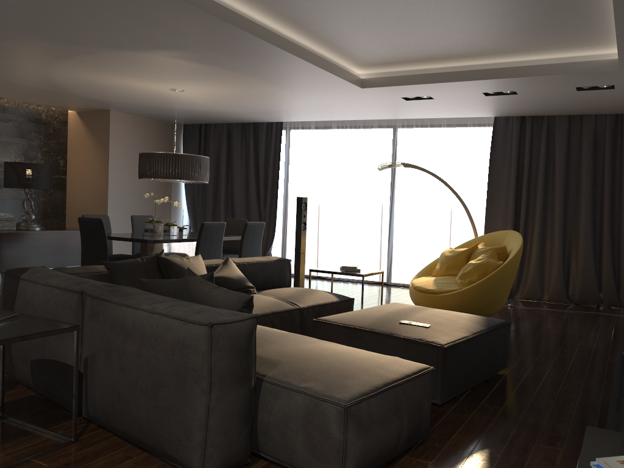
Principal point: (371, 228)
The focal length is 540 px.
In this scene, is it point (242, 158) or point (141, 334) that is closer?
point (141, 334)

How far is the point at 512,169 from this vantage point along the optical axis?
23.9 feet

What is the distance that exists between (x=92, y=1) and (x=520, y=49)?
3498 millimetres

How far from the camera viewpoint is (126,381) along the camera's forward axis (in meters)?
2.44

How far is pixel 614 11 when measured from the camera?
11.3 ft

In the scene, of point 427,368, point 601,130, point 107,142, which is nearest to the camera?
point 427,368

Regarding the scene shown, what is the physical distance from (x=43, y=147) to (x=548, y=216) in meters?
7.49

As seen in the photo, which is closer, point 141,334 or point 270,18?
point 141,334

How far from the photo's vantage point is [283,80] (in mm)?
5706

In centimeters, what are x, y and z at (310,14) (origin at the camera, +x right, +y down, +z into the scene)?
(-48, -169, 424)

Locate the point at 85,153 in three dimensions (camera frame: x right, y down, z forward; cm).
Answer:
(-440, -115, 826)

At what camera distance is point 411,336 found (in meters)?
3.34

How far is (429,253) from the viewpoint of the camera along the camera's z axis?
812 cm

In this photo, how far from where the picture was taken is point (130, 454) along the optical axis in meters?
2.45

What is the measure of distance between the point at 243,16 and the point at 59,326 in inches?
106

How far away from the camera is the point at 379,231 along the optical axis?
8413 millimetres

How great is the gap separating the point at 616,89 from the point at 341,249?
470 cm

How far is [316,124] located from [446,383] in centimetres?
630

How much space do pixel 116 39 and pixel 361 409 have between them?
12.7 ft

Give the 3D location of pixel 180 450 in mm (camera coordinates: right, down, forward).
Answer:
(-804, 931, 2254)

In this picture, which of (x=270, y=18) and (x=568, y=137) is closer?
(x=270, y=18)

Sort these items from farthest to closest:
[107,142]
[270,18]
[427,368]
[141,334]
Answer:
1. [107,142]
2. [270,18]
3. [427,368]
4. [141,334]

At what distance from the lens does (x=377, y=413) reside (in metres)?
2.29
